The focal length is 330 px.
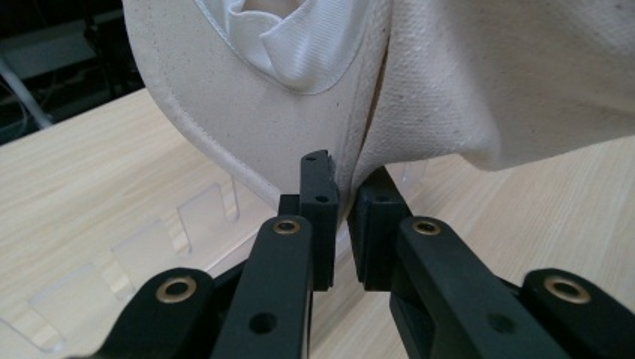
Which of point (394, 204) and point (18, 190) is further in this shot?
point (18, 190)

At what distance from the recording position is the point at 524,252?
0.788 ft

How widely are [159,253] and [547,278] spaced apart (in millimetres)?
191

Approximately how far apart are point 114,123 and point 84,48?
1.154m

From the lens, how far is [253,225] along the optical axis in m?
0.255

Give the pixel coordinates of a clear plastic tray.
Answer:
[187, 225]

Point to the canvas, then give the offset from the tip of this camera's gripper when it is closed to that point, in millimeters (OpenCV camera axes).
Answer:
(487,83), offset (32, -26, -31)

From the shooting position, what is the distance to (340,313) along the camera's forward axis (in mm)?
211

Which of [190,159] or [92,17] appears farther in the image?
[92,17]

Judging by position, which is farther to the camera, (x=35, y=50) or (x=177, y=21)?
(x=35, y=50)

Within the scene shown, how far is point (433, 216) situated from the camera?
0.265 meters

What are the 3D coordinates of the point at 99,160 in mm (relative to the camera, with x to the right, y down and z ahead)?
(-216, -19, 320)

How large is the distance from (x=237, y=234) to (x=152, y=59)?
13.4 cm

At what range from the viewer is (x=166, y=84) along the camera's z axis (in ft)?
0.548

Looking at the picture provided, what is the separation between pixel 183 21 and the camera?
0.160 m

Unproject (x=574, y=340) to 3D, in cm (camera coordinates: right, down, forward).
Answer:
(4.0, 2.5, 5.1)

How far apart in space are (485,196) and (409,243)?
0.242 m

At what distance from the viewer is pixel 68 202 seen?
0.282 m

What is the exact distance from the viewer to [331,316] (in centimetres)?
20.9
